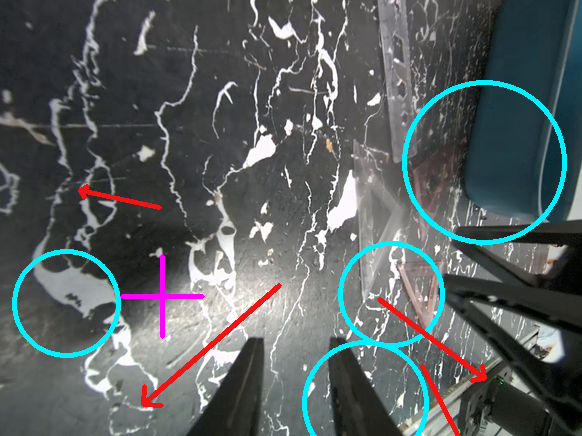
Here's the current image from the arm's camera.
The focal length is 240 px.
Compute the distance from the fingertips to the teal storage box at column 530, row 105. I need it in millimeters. 277
